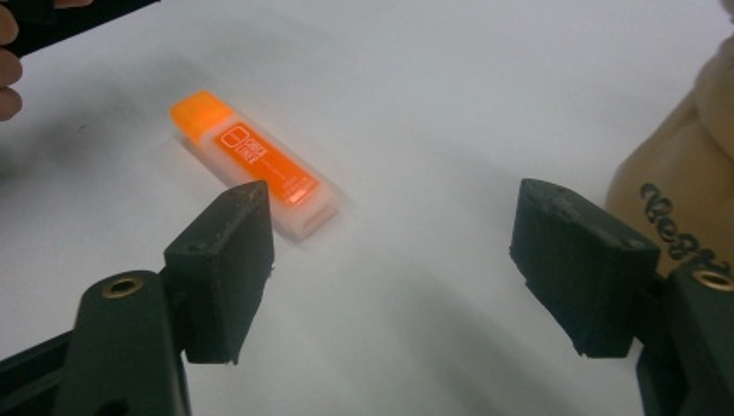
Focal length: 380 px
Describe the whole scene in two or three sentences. Two dark gripper jaws reach in from the bottom of the photo over a plain whitish surface. A small item with an orange cap, an orange label and a translucent body lies between and beyond them, towards the left. Part of a tan object with dark script lettering is at the right edge, and some fingertips show at the top left.
Let me know the depth of the highlighter at <255, 165>. Reply in plain English. From where the picture was taken, the highlighter at <255, 165> is about 171mm away.
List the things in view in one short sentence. In view are two dark gripper jaws, an orange-capped item that looks like a highlighter, a tan object with dark lettering, some fingertips and a whitish surface.
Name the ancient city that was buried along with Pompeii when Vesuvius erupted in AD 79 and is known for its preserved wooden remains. The city was Herculaneum.
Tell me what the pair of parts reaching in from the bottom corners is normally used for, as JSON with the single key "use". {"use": "gripping and holding objects"}
